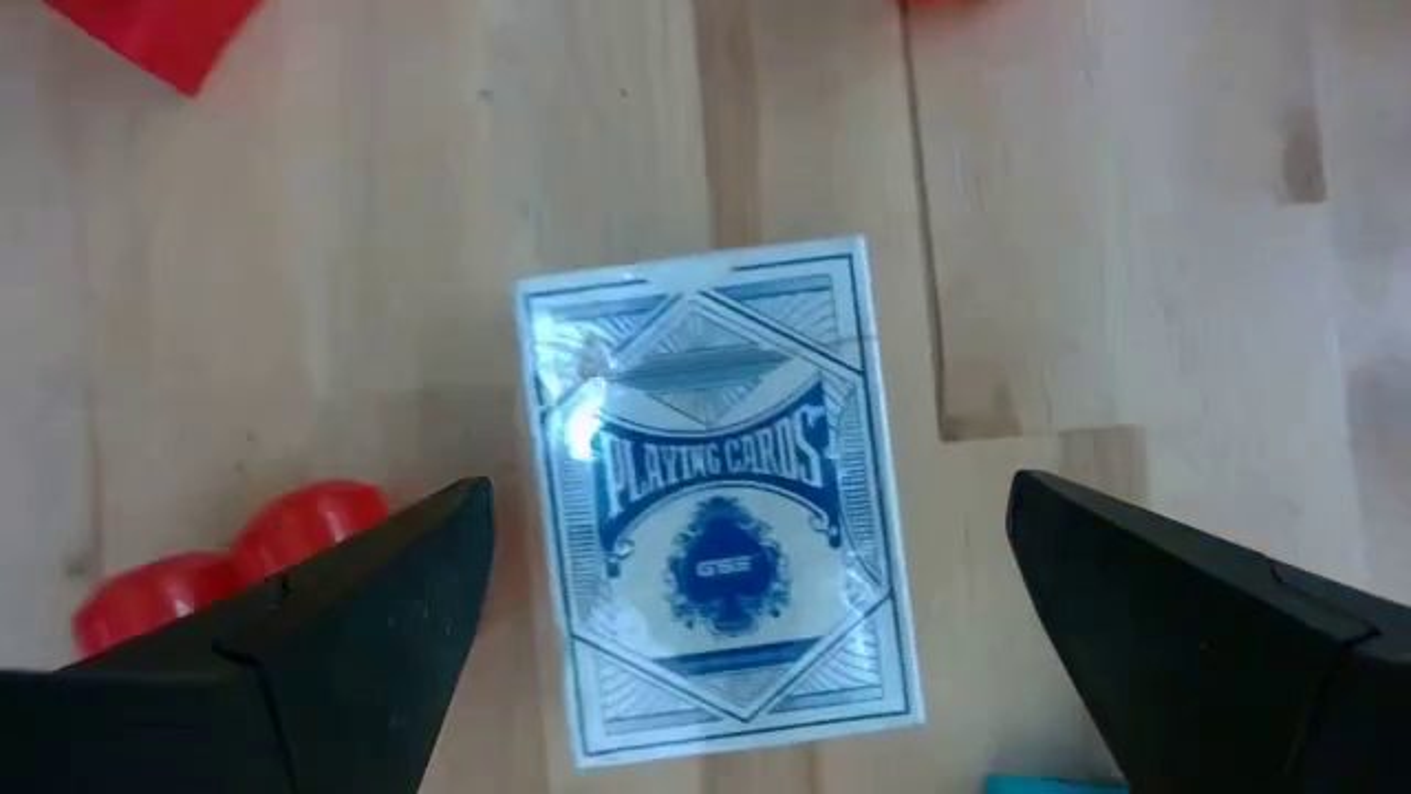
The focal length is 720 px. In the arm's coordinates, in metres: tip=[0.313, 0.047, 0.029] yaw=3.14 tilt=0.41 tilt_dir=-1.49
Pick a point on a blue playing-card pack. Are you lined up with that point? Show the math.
Blue playing-card pack: at (702, 367)
Going straight down, the gripper lands at: (765, 500)
Error right in the picture ≈ -0.011 m
Error up in the picture ≈ 0.024 m
Picture right, in the arm's axes = (cos(yaw), sin(yaw)) = (cos(3.14), sin(3.14)) = (-1.000, 0.002)
Picture up, in the arm's axes = (-sin(yaw), cos(yaw)) = (-0.002, -1.000)
Move = error right × picture right + error up × picture up = -0.011 × (-1.000, 0.002) + 0.024 × (-0.002, -1.000) = (0.011, -0.024) m
Target = tip + move = (0.313, 0.047) + (0.011, -0.024) = (0.324, 0.023) m
Length of the move = √(0.011² + (-0.024)²) = 0.026 m
Lined up (within 0.02 m)? 0.026 ≥ 0.02, so no
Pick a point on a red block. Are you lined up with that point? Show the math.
Red block: at (168, 54)
Going straight down, the gripper lands at: (765, 500)
Error right in the picture ≈ -0.115 m
Error up in the picture ≈ 0.085 m
Picture right, in the arm's axes = (cos(yaw), sin(yaw)) = (cos(3.14), sin(3.14)) = (-1.000, 0.002)
Picture up, in the arm's axes = (-sin(yaw), cos(yaw)) = (-0.002, -1.000)
Move = error right × picture right + error up × picture up = -0.115 × (-1.000, 0.002) + 0.085 × (-0.002, -1.000) = (0.115, -0.085) m
Target = tip + move = (0.313, 0.047) + (0.115, -0.085) = (0.428, -0.038) m
Length of the move = √(0.115² + (-0.085)²) = 0.143 m
Lined up (within 0.02 m)? 0.143 ≥ 0.02, so no
